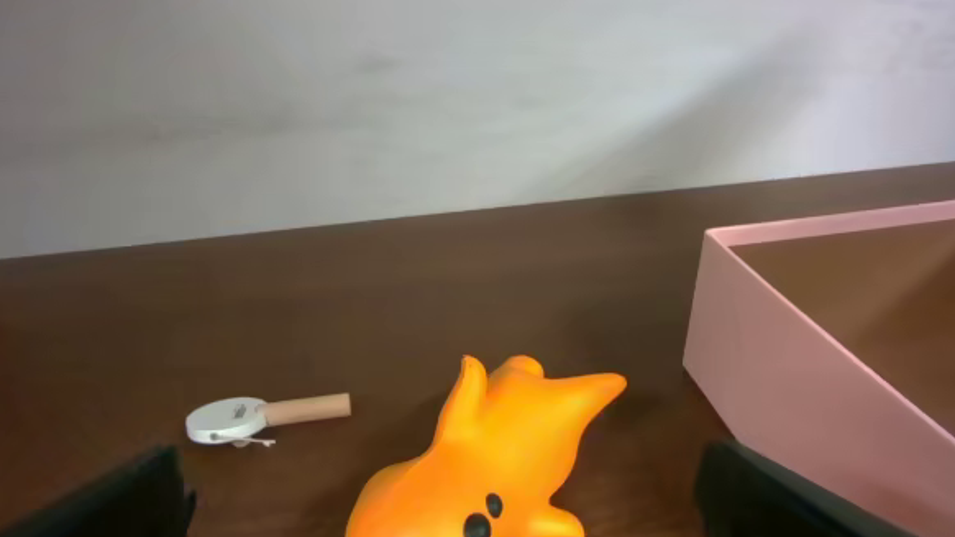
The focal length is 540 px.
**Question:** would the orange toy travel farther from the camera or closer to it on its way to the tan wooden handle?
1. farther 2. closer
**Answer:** 1.

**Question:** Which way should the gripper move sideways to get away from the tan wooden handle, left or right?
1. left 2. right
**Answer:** 2.

